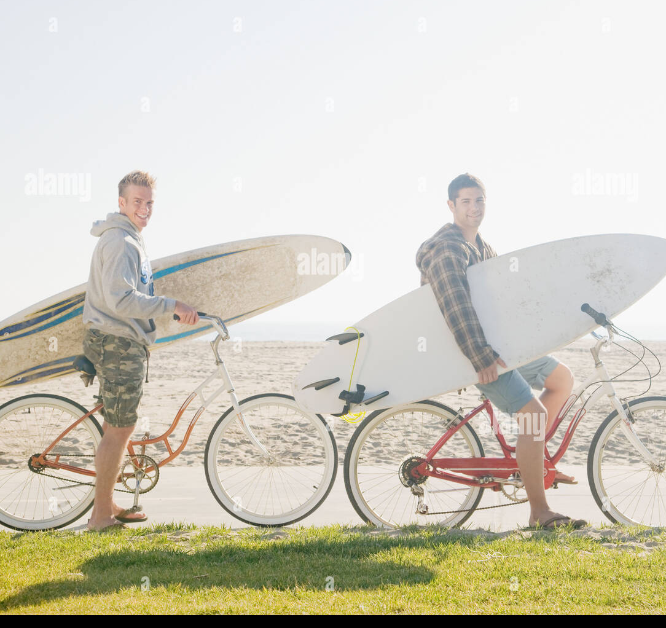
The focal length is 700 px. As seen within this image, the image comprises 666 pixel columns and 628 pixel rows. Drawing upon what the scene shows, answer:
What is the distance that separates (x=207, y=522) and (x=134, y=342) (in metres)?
1.12

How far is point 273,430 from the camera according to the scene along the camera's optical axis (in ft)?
24.0

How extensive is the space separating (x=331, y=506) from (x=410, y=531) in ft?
2.66

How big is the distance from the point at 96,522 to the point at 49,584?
91cm

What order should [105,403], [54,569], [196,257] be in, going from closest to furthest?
[54,569] < [105,403] < [196,257]

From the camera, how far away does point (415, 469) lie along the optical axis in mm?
3804

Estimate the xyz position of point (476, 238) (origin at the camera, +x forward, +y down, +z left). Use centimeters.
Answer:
(404, -44, -83)

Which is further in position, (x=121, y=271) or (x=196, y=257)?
(x=196, y=257)

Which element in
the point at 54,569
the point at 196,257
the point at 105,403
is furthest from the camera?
the point at 196,257

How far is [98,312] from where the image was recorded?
3.70 meters

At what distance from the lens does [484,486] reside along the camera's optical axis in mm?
3769

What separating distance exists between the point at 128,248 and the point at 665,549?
3016mm

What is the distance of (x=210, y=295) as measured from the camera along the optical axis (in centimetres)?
466

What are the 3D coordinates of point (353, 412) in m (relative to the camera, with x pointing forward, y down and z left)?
(3.99, 0.55, -0.12)

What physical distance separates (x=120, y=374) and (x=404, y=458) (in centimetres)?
163

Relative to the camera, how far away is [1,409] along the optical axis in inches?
156

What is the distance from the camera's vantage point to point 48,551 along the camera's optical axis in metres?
3.37

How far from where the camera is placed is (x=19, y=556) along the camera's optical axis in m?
3.29

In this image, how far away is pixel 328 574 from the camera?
9.76 ft

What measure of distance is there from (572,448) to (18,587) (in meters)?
5.37

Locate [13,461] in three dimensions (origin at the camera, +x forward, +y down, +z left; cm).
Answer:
(544, 114, 247)

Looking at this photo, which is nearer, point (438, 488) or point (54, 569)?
point (54, 569)

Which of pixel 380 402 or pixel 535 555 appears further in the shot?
pixel 380 402
